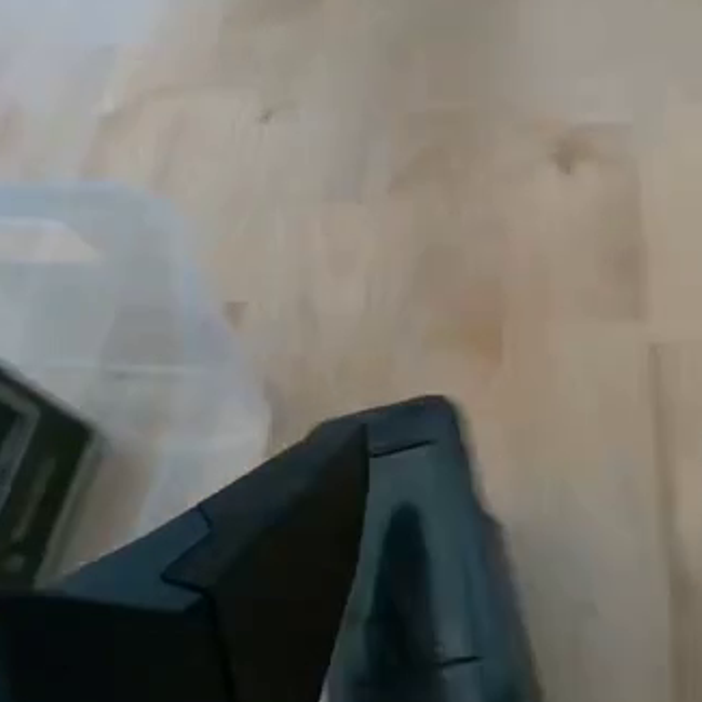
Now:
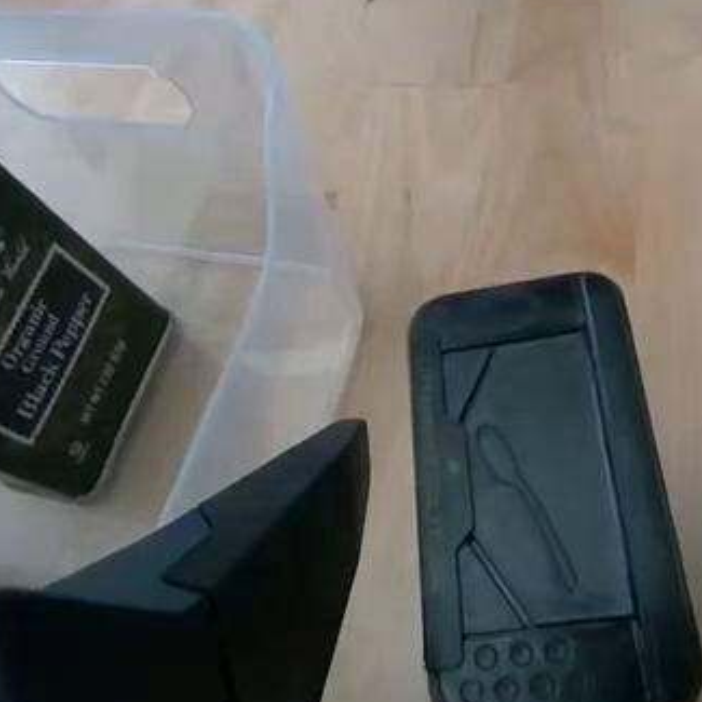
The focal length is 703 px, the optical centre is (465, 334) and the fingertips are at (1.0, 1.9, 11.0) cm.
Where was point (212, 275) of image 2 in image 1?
[132, 385]
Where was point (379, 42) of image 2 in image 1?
[274, 160]
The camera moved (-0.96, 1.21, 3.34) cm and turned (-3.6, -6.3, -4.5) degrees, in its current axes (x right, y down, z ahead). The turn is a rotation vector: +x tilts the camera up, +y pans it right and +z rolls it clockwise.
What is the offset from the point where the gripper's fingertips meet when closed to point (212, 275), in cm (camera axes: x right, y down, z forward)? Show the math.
Same point in image 1: (132, 385)
Lens distortion: small
Without the rotation = (132, 385) rotated by (3.6, 6.3, 4.5) degrees = (222, 317)
Disparity in y = 317 - 275 = 42 px
Pixels from centre = 317 - 334 = -17 px
Depth = (focal length · move down - pixels from centre · move ahead) / disparity = (703 · 1.21 - (-17) · 3.34) / 42 = (850.63 - (-56.78)) / 42 = 907.41 / 42 = 21.6 cm
Right of the camera = (x - centre x) · depth / focal length = (212 - 465) · 21.6 / 703 = -7.8 cm
Down from the camera = (y - centre y) · depth / focal length = (275 - 334) · 21.6 / 703 = -1.8 cm
From the fingertips = (right, down, depth) - fingertips = (-7.8, -1.8, 21.6) - (1.0, 1.9, 11.0) = (-8.8, -3.7, 10.6) cm
Is that point where the fingertips would close? no
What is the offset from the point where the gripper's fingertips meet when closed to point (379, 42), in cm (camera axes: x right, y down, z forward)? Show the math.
Same point in image 1: (274, 160)
Lens distortion: small
Without the rotation = (274, 160) rotated by (3.6, 6.3, 4.5) degrees = (368, 105)
Disparity in y = 105 - 42 = 63 px
Pixels from centre = 105 - 334 = -229 px
Depth = (focal length · move down - pixels from centre · move ahead) / disparity = (703 · 1.21 - (-229) · 3.34) / 63 = (850.63 - (-764.86)) / 63 = 1615.49 / 63 = 25.6 cm
Right of the camera = (x - centre x) · depth / focal length = (379 - 465) · 25.6 / 703 = -3.1 cm
Down from the camera = (y - centre y) · depth / focal length = (42 - 334) · 25.6 / 703 = -10.6 cm
From the fingertips = (right, down, depth) - fingertips = (-3.1, -10.6, 25.6) - (1.0, 1.9, 11.0) = (-4.1, -12.5, 14.6) cm
Is that point where the fingertips would close? no
